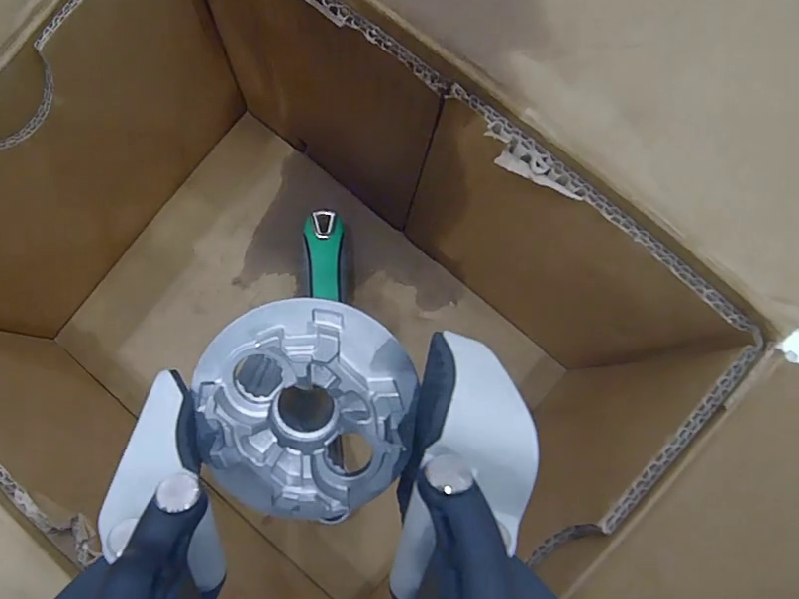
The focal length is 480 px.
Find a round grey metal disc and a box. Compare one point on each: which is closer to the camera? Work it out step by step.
Round grey metal disc: at (295, 381), depth ≈ 11.8 cm
Box: at (612, 101), depth ≈ 14.7 cm
Depths: 11.8 < 14.7
Answer: round grey metal disc
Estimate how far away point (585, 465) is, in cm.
20.3
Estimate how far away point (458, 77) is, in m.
0.16
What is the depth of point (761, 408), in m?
0.15
